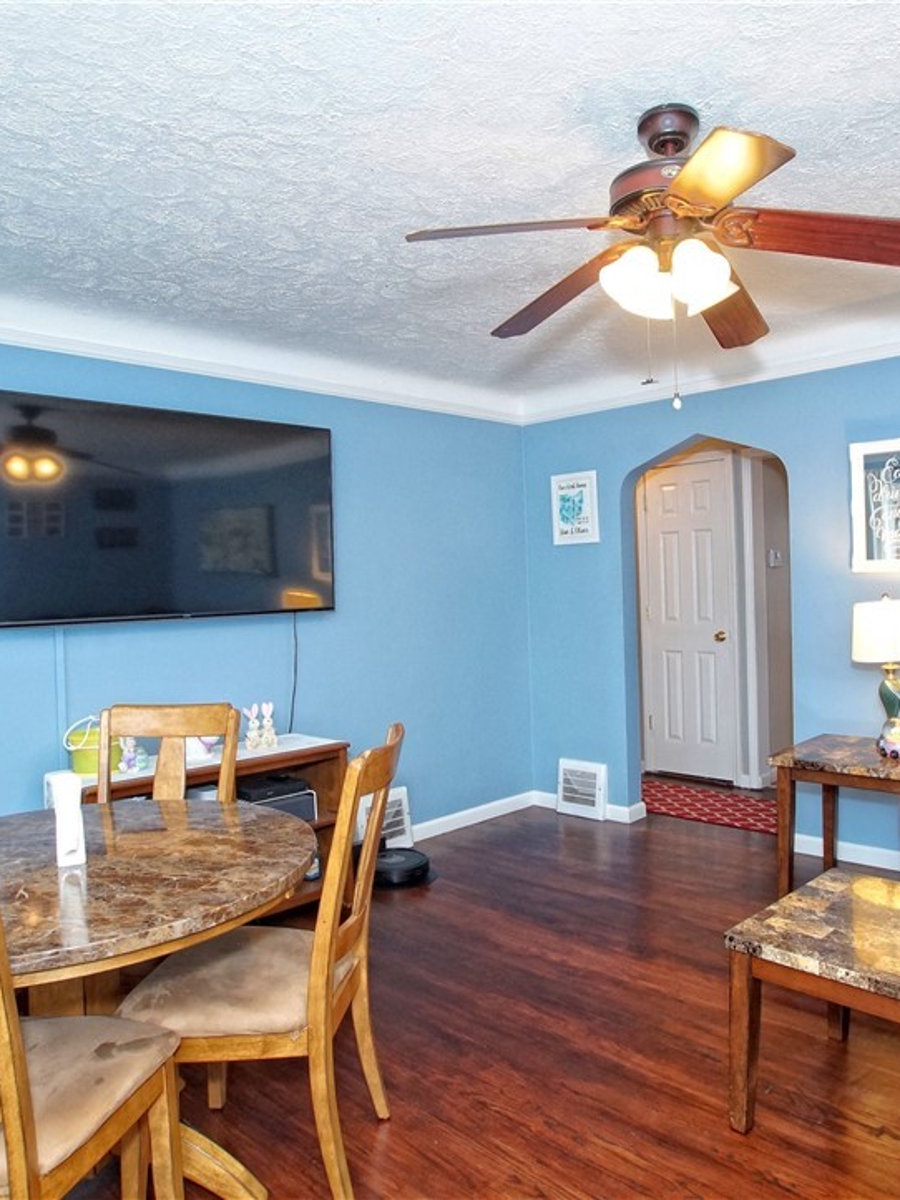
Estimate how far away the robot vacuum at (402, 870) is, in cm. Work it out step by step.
Opposite edges: (375, 868), (431, 869)
True size ≈ 25.0 cm
Size in the image = √((431 - 375)² + (869 - 868)²) = 56 px
Focal length ≈ 800 px
Distance = focal length × true size / size in the image = 800 × 25.0 / 56 = 357.1 cm
